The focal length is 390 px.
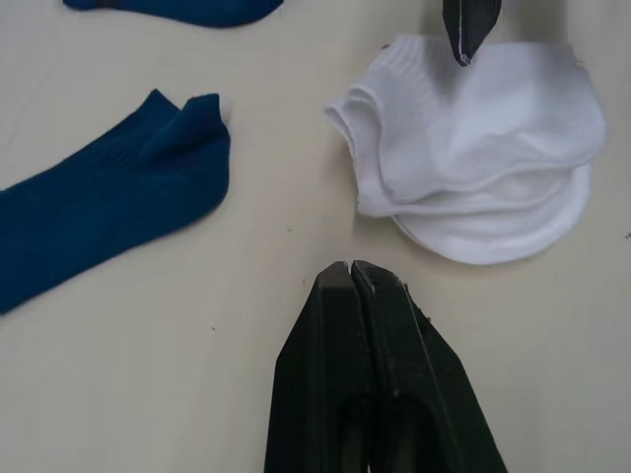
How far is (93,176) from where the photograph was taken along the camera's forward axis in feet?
0.71

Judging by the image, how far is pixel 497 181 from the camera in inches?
5.69

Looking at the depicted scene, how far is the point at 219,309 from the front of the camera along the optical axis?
6.80 inches

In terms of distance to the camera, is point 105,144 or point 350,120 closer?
point 350,120

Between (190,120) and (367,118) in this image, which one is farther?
(190,120)

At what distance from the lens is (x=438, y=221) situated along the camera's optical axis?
15.1 centimetres

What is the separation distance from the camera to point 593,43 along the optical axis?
0.648ft

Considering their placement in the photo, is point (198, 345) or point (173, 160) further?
point (173, 160)

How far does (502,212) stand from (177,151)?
0.532ft

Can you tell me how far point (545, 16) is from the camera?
0.21 meters

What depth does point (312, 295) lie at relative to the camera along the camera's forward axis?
0.254 feet

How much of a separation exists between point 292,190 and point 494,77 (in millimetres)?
102

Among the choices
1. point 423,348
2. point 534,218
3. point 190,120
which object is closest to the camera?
point 423,348

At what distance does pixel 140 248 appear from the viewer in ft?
0.64

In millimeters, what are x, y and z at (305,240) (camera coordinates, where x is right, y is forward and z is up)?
(-4, 180, -3)

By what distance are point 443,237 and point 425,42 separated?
8.2 cm

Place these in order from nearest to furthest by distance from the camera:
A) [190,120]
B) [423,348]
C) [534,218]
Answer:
[423,348]
[534,218]
[190,120]

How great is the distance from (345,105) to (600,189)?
0.12 meters

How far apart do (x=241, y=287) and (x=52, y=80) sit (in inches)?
8.85

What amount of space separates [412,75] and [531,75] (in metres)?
0.05

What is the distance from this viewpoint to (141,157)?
21.4 cm

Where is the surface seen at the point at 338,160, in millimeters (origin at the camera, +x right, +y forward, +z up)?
(12, 195, 37)

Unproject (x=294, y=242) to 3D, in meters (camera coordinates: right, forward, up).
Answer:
(-0.009, 0.180, -0.003)
